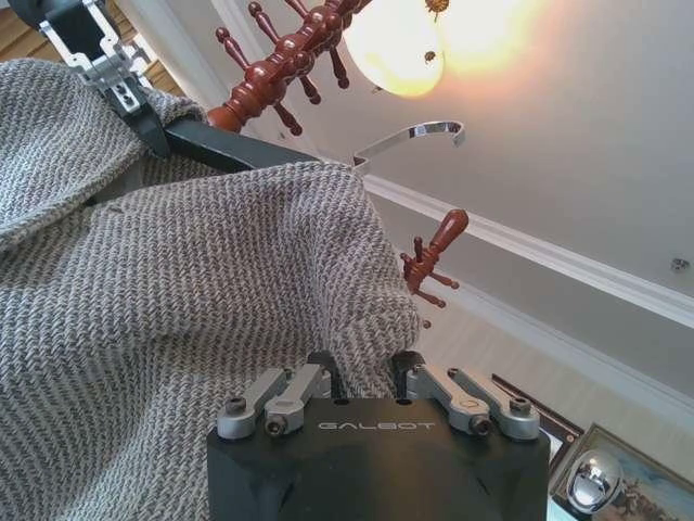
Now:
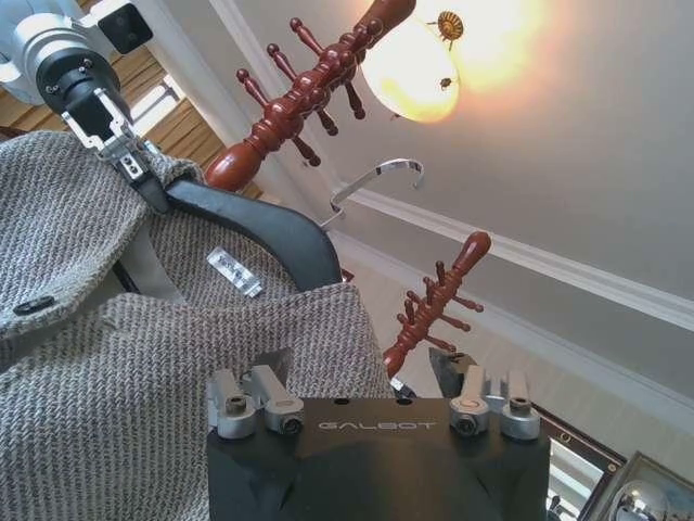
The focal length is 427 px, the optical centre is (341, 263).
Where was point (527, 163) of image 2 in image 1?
[506, 143]
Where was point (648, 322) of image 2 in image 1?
[612, 303]
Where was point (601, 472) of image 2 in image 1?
[560, 442]
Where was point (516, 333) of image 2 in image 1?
[487, 311]
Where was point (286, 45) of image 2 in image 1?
[269, 5]
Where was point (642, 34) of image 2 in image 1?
[625, 16]
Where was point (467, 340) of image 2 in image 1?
[441, 315]
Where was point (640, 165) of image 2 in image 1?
[614, 149]
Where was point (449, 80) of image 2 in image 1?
[433, 54]
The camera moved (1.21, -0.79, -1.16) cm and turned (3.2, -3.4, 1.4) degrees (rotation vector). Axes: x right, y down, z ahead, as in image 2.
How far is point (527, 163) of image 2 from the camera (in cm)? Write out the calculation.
Match in image 1: (506, 143)
Lens distortion: small
Without the rotation = (506, 143) rotated by (-3.2, 3.4, -1.4) degrees = (530, 161)
Shift in x = 530 − 527 = 3 px, too small to triangulate
Depth by eye ≈ 239.1 cm
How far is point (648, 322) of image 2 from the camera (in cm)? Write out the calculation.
Match in image 1: (612, 303)
Lens distortion: small
Without the rotation = (612, 303) rotated by (-3.2, 3.4, -1.4) degrees = (652, 322)
Shift in x = 652 − 648 = 4 px, too small to triangulate
Depth by eye ≈ 255.6 cm
